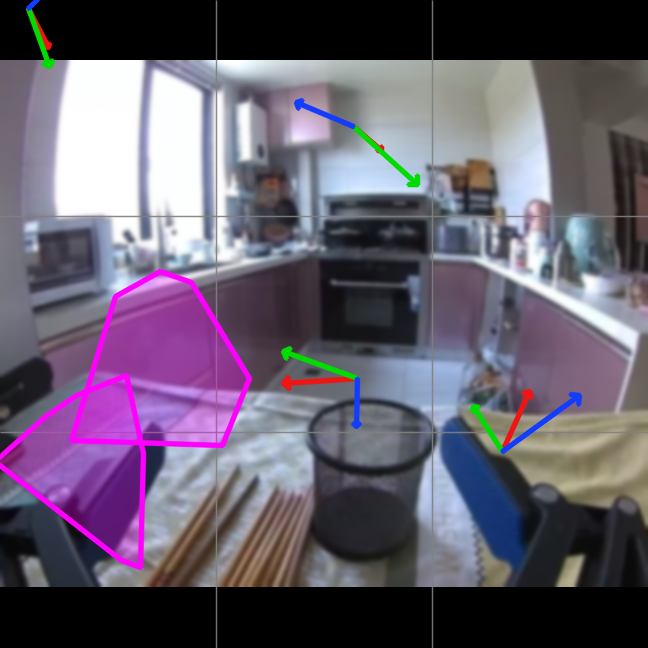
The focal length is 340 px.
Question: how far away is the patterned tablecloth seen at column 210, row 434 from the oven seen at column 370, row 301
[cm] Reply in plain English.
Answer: My estimate is 221 centimeters.

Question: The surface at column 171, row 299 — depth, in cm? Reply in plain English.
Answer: Estimated at 105 centimeters.

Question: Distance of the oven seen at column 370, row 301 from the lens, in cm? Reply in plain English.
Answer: Depth: 250 centimeters.

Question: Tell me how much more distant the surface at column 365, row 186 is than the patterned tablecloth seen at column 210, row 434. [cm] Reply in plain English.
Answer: Something like 242 centimeters.

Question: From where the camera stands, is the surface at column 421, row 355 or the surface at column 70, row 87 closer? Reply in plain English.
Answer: That's the surface at column 70, row 87.

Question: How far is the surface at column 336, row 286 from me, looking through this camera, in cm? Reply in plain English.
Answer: About 253 centimeters from the camera.

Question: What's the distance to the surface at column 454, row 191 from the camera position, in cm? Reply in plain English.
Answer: Roughly 256 centimeters from the viewpoint.

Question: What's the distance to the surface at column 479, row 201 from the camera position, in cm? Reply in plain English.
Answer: The camera is 255 centimeters from the surface at column 479, row 201.

